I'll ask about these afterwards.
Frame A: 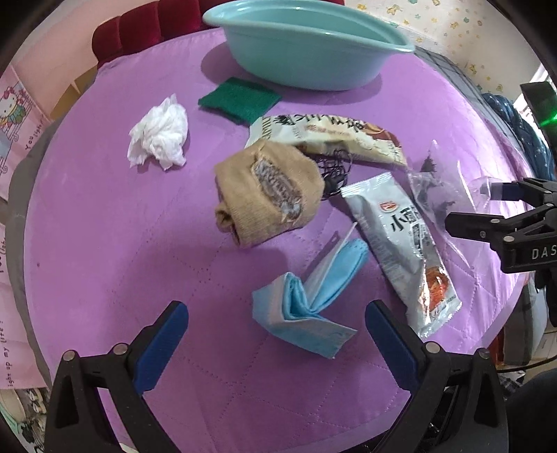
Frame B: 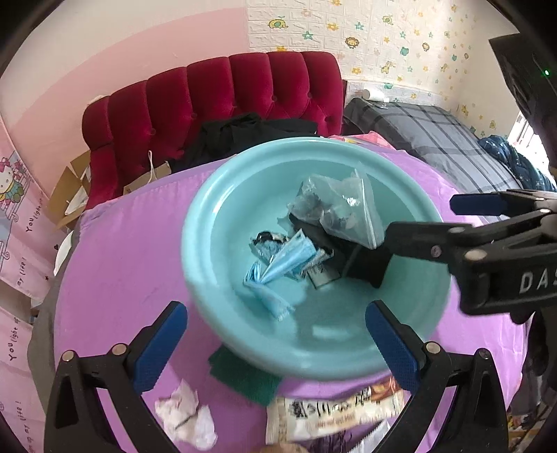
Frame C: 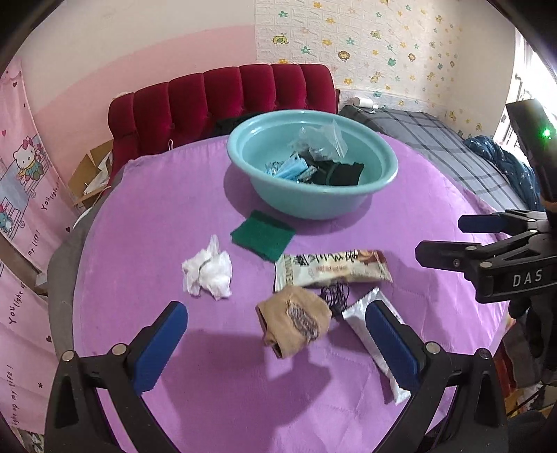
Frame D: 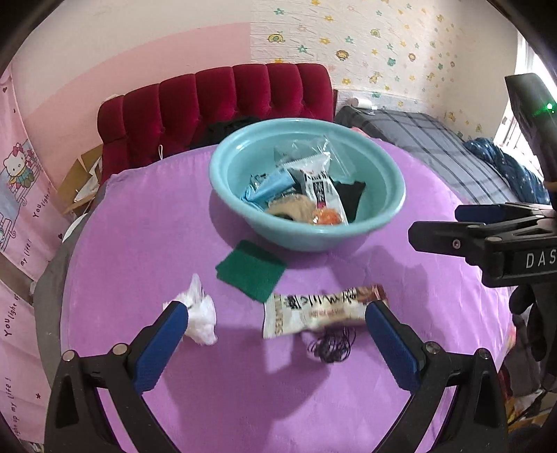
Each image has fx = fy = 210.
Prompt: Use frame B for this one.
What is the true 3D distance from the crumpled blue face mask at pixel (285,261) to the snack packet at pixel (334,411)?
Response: I get 16.5 centimetres.

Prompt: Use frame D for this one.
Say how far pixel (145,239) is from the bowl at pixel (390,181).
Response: 37.8 centimetres

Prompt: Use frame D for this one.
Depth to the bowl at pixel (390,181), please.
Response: I'd estimate 26.6 centimetres.

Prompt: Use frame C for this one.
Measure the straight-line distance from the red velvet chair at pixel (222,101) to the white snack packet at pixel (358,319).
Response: Close to 107.1 centimetres.

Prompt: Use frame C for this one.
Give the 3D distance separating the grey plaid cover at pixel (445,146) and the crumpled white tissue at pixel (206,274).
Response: About 167.5 centimetres, straight-line.

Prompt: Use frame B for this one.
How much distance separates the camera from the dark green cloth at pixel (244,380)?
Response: Close to 18.6 centimetres.

